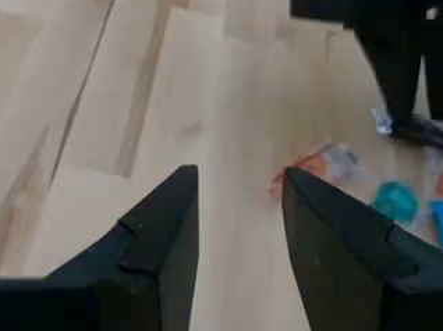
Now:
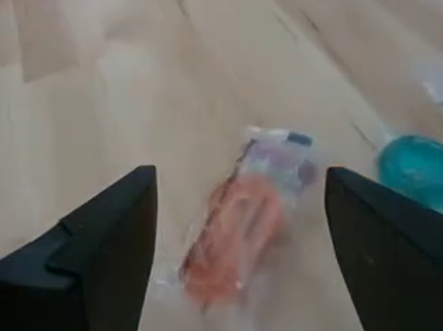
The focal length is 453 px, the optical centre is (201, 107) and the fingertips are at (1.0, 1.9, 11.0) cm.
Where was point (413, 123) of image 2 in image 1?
[408, 177]
